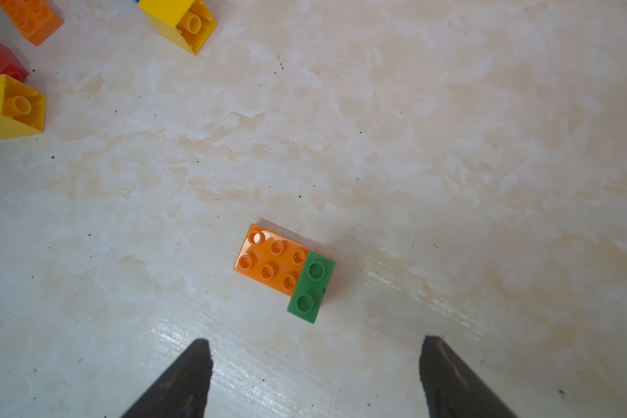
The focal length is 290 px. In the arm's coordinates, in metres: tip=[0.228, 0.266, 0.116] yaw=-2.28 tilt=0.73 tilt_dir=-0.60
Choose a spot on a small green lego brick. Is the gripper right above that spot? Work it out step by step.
Small green lego brick: pixel (312, 283)
Where the gripper would land: (328, 314)
Offset right in the image ~ -0.006 m
Offset up in the image ~ 0.021 m
Image right, in the arm's axes = (cos(yaw), sin(yaw)) = (cos(-2.28), sin(-2.28)) = (-0.651, -0.759)
Image up, in the arm's axes = (-sin(yaw), cos(yaw)) = (0.759, -0.651)
Move = offset right * image right + offset up * image up = -0.006 * (-0.651, -0.759) + 0.021 * (0.759, -0.651) = (0.020, -0.009) m
New position = tip + move = (0.228, 0.266) + (0.020, -0.009) = (0.248, 0.257) m
Length of the move = sqrt(0.020**2 + (-0.009)**2) = 0.022 m
Lined up (within 0.02 m)? 0.022 >= 0.02, so no
